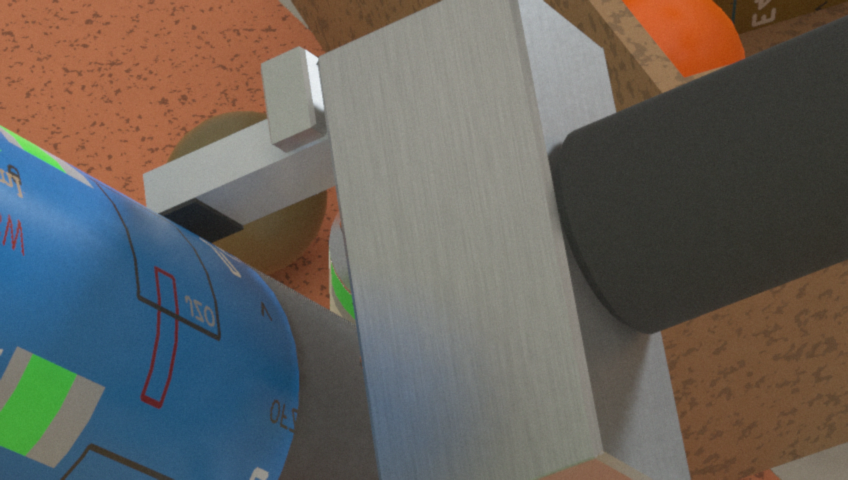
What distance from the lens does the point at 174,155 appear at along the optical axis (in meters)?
0.953

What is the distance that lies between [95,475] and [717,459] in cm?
33.7

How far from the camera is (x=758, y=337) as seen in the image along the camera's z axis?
2.836 ft

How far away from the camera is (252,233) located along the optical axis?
93.9cm

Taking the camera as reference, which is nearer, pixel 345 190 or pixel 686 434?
pixel 345 190

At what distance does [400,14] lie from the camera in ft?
3.186

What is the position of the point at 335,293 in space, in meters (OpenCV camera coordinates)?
(-0.026, 0.016, 0.831)

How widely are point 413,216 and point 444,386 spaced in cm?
4.1

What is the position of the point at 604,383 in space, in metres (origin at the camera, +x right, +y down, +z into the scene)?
(0.038, 0.030, 0.590)

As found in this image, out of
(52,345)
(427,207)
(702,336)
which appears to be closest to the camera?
(52,345)

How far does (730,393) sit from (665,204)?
0.297 metres

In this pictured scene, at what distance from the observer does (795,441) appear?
0.908 metres

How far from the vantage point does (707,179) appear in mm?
584

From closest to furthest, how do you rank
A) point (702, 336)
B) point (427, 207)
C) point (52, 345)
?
point (52, 345) < point (427, 207) < point (702, 336)

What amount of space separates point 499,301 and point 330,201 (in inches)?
16.03

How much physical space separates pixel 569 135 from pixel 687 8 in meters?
0.375

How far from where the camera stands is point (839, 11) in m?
1.079

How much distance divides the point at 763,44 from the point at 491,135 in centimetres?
46.5

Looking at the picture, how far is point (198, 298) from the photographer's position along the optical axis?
62.3 centimetres

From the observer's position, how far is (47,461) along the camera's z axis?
0.589 m

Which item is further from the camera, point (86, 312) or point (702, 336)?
point (702, 336)

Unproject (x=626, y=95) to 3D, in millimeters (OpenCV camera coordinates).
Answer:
(58, -41, 808)
